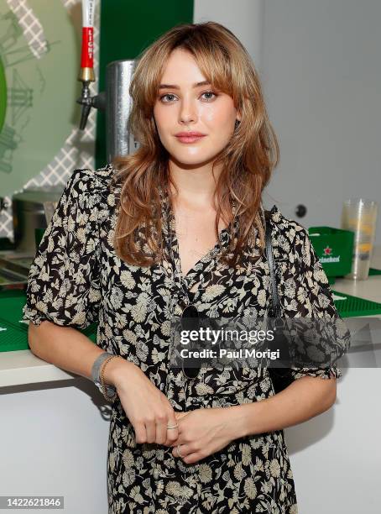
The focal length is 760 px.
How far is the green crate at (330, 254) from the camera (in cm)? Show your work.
Edges: (330, 227), (330, 282)
True size: about 15.9 cm
Size in the image = 282 - 227 = 55 px
Distance from the camera = focal length * true size / size in the image = 760 * 15.9 / 55 = 219.7 cm
